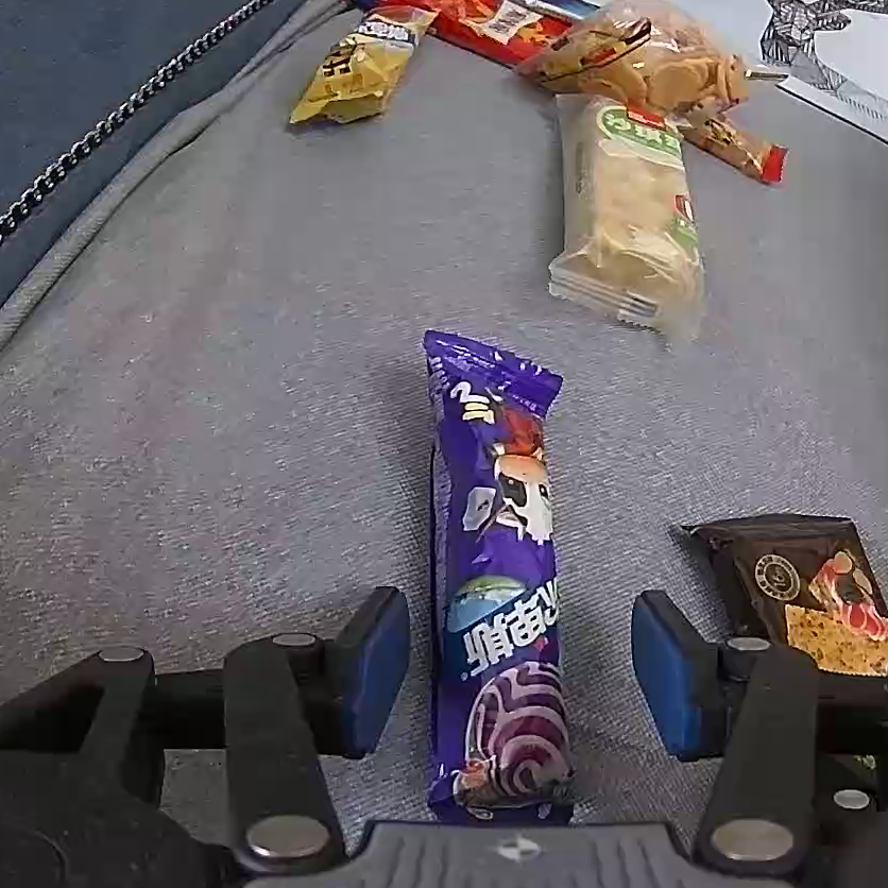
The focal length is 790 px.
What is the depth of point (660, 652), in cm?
12.7
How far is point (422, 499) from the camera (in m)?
0.197
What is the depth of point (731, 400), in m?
0.255
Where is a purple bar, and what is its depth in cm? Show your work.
Pixel: (499, 558)
Endpoints: (431, 578), (556, 577)
Apparent size = sqrt((556 - 431)^2 + (578 - 577)^2) = 125 px
Actual size ≈ 2.6 cm
Distance from the camera = focal length * actual size / apparent size = 790 * 2.6 / 125 = 16.4 cm
